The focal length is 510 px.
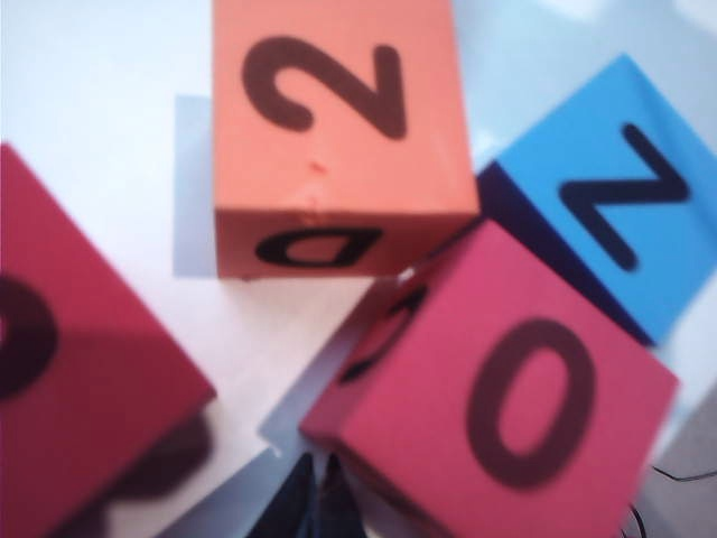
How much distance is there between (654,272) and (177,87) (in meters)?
0.131

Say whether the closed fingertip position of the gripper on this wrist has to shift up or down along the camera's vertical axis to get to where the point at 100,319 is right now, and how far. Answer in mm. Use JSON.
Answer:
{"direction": "up", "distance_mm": 30}

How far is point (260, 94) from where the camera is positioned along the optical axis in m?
0.095

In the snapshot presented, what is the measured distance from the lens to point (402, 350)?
0.297 ft

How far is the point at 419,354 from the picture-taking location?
91mm

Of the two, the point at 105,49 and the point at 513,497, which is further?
the point at 105,49

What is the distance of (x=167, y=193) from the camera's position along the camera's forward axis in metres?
0.136

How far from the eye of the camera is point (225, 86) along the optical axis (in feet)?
0.306

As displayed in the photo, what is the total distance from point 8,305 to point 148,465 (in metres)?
0.060

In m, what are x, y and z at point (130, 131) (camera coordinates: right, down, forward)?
(-0.064, -0.037, 0.138)

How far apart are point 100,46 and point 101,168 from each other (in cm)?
3.7

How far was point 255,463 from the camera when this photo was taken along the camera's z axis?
0.411ft

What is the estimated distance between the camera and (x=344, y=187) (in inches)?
3.71

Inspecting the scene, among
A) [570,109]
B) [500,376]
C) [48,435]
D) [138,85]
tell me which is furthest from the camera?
[138,85]

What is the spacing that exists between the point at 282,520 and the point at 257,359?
0.190ft

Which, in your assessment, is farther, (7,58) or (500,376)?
(7,58)

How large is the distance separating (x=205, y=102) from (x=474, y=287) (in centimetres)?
9.7

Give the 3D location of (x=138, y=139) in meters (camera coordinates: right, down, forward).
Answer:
(-0.062, -0.035, 0.138)

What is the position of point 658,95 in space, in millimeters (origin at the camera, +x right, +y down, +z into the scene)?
(70, -42, 123)

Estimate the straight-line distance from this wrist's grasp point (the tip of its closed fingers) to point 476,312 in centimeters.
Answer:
4.2

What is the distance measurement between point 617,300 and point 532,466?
0.127ft

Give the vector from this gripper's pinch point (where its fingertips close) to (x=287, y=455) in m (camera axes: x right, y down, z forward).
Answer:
(-0.011, 0.008, 0.033)

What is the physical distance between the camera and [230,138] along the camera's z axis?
91mm

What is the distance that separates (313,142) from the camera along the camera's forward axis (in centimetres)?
9.5

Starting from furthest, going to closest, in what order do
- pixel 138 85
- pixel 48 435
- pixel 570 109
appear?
pixel 138 85, pixel 570 109, pixel 48 435

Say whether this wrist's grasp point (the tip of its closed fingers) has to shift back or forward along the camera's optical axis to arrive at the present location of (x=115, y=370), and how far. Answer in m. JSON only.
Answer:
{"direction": "back", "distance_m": 0.018}

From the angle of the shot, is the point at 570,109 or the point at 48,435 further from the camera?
the point at 570,109
